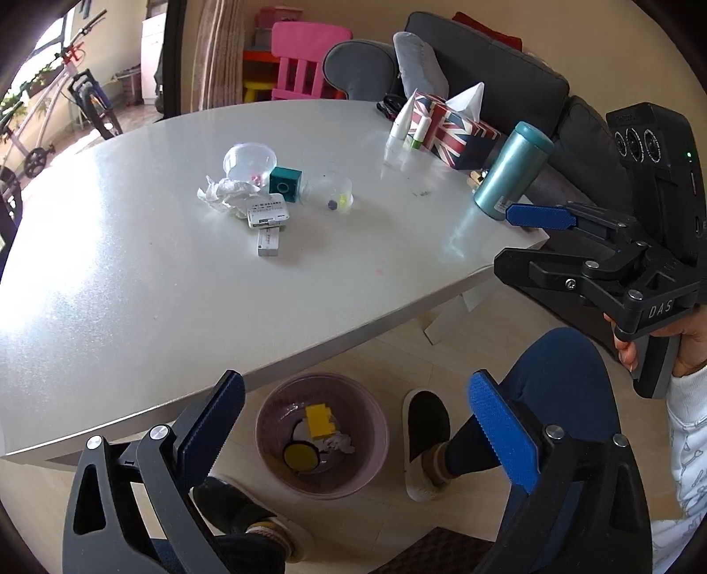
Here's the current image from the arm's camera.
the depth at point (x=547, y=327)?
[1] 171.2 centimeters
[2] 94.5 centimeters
[2]
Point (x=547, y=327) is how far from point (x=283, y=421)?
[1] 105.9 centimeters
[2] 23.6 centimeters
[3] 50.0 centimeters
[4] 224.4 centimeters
[1]
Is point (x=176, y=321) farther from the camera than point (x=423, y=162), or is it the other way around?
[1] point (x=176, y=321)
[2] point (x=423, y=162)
[2]
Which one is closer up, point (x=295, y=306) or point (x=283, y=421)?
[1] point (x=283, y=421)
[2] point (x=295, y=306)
[2]
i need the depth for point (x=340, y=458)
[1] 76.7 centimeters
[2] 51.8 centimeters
[2]
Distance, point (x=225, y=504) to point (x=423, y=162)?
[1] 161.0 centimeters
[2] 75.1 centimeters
[2]
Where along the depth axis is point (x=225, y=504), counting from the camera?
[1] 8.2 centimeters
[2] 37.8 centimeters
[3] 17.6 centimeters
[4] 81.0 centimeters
[2]
